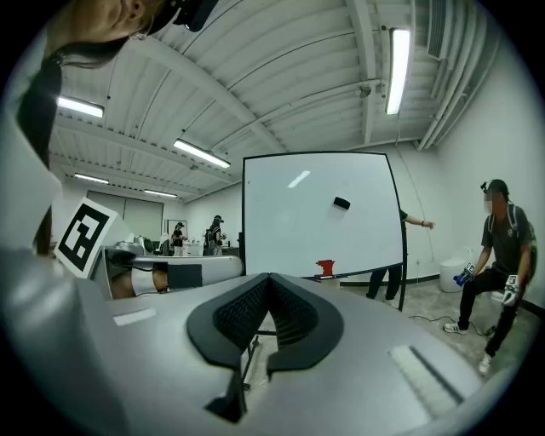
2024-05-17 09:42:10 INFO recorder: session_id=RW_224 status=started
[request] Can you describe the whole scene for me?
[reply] This is a wide fisheye view of a white-walled room with a corrugated ceiling and long bright light fixtures. A whiteboard on a dark-framed stand is in the middle, with a dark gripper in front of it. A person with head-mounted gear and gloves sits on the right, someone stands partly hidden behind the board, and others are in the background.
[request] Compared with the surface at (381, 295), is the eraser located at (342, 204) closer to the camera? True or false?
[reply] true
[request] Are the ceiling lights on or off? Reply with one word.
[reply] On
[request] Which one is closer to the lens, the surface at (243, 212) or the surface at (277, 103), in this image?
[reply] the surface at (243, 212)
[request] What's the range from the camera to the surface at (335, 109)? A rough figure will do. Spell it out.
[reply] one hundred forty-eight centimetres
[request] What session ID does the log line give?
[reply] The session ID in the log line is RW_224.
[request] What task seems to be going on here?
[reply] Someone seems to be using a hand-held gripper at a whiteboard, possibly to wipe it or move the things stuck on it.
